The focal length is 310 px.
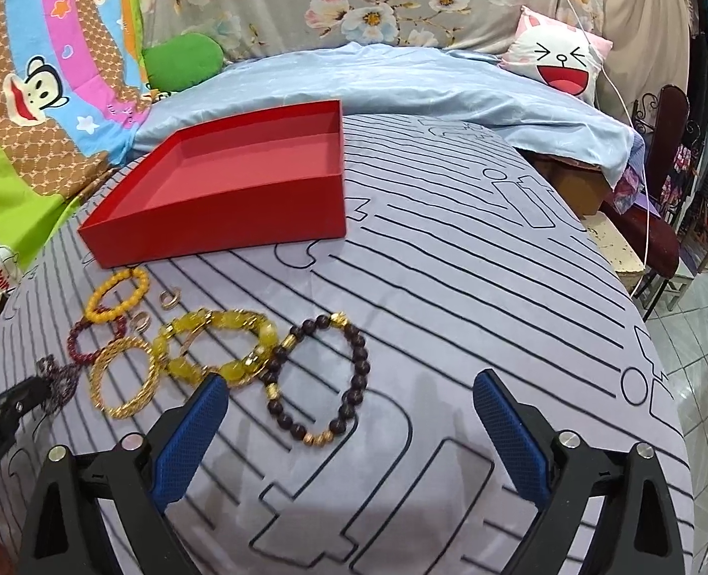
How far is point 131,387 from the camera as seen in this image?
0.149 metres

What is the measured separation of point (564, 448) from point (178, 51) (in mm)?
1385

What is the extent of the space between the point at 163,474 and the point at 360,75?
74.0cm

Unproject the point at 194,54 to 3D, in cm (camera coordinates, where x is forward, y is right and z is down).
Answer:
(82.5, -61.0, -90.1)

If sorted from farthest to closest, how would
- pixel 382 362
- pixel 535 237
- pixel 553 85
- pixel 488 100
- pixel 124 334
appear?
1. pixel 553 85
2. pixel 488 100
3. pixel 535 237
4. pixel 124 334
5. pixel 382 362

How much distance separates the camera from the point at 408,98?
1.573 feet

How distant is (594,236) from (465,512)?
781mm

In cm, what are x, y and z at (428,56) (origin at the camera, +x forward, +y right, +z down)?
(85.8, 26.6, -82.2)

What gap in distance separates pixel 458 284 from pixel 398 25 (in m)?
1.281

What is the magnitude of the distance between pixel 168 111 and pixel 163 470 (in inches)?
30.32

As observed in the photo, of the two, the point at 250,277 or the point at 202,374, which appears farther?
the point at 250,277

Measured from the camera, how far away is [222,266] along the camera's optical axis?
21.5cm

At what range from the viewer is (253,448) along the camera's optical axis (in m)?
0.127

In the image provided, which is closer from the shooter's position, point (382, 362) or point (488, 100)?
point (382, 362)

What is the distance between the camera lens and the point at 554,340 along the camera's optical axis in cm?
15.2

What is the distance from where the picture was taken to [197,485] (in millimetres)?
112

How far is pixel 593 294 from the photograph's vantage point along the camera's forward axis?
0.560 feet

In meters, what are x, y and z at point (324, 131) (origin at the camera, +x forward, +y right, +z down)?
(0.383, -0.040, -0.211)

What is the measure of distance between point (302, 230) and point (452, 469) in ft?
0.581

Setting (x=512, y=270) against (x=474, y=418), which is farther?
(x=512, y=270)

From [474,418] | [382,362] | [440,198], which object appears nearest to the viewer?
[474,418]

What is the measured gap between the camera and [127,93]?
56.9 centimetres

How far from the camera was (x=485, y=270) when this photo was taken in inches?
7.61
